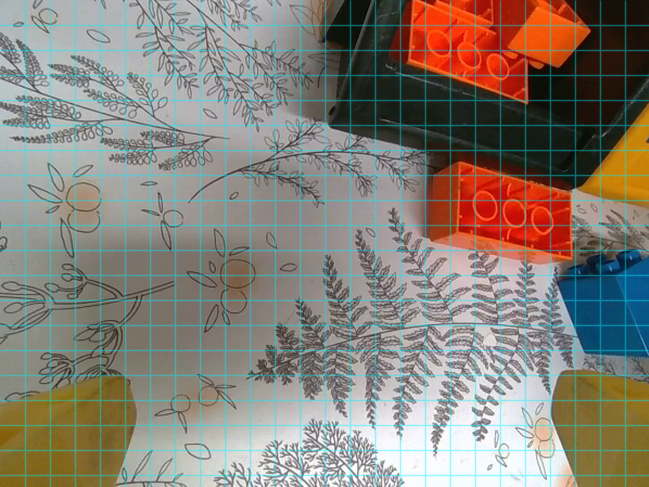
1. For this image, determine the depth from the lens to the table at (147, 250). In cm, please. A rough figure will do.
15 cm
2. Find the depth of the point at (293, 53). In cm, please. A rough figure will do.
18 cm
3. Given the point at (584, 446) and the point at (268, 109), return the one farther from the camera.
the point at (268, 109)
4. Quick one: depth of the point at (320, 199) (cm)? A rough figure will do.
17 cm
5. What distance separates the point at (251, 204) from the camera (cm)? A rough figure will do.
16 cm
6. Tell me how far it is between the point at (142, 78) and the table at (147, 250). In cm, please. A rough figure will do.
7 cm
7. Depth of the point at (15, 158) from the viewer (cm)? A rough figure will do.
14 cm
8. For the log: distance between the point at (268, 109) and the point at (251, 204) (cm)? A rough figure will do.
4 cm
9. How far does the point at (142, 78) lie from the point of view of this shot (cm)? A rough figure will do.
16 cm
